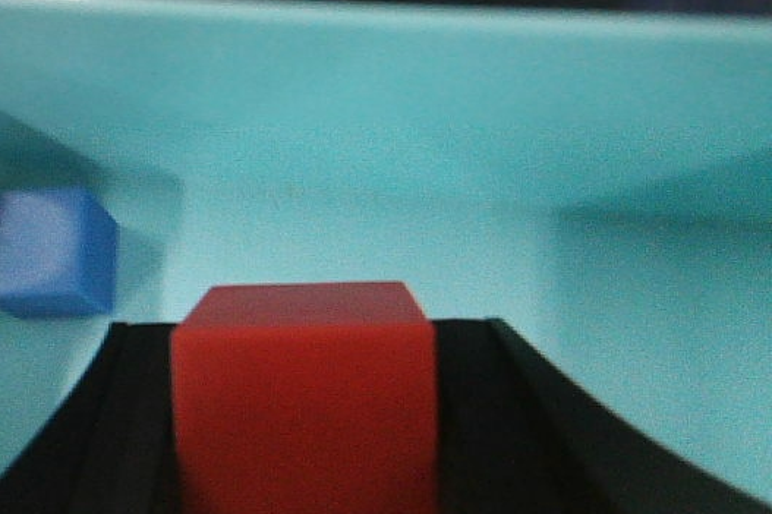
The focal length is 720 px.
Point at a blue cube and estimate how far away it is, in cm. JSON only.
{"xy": [47, 252], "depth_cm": 22.7}
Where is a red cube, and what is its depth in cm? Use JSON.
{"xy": [303, 432], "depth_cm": 8.7}
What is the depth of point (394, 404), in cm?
8.7
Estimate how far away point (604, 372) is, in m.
0.24
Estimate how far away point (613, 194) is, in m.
0.25
